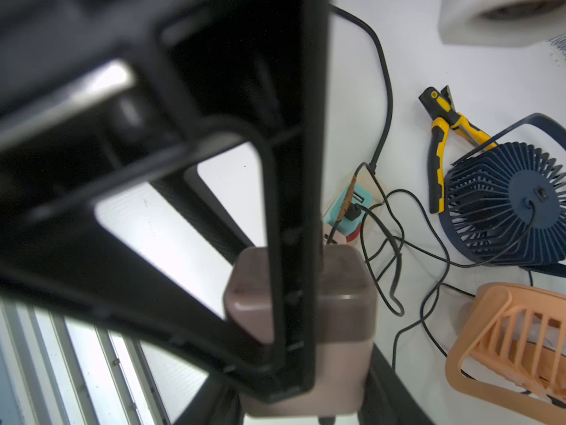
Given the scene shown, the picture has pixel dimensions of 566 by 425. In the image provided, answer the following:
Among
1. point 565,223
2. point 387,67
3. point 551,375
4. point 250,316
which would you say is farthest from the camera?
point 387,67

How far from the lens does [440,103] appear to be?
0.290 metres

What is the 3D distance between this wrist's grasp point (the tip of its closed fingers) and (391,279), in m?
0.214

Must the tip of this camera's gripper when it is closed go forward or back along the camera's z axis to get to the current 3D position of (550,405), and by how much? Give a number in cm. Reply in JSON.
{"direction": "forward", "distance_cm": 5.2}

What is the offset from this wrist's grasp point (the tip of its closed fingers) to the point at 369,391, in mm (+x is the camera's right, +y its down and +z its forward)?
(19, 2, -25)

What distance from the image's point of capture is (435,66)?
342 millimetres

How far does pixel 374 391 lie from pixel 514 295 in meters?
0.221

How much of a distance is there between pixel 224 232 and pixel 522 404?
9.26 inches

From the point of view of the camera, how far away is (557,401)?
0.170 metres

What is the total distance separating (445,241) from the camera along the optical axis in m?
0.285

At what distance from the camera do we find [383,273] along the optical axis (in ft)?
0.886

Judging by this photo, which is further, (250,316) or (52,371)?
(52,371)

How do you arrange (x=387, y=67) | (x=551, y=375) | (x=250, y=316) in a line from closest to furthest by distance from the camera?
(x=250, y=316) < (x=551, y=375) < (x=387, y=67)

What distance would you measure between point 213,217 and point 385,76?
34.5 centimetres

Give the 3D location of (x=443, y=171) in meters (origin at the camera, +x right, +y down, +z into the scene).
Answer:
(0.217, -0.051, 0.304)

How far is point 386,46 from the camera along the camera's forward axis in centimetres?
34.3

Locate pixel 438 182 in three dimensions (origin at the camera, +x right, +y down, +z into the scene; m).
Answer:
(0.194, -0.035, 0.283)

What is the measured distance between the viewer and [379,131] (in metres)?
0.311

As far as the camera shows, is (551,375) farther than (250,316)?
Yes

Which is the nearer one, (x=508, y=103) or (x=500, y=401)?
(x=500, y=401)

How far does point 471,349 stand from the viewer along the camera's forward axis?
0.209 m

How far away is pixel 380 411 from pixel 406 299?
240 millimetres

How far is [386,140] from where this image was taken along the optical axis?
0.309 metres

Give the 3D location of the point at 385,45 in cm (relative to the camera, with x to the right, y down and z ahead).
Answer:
(15.5, -23.4, 34.3)

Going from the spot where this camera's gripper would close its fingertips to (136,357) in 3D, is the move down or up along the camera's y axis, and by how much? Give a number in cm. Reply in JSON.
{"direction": "down", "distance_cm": 8.0}

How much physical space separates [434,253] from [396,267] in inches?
2.14

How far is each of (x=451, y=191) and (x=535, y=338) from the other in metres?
0.151
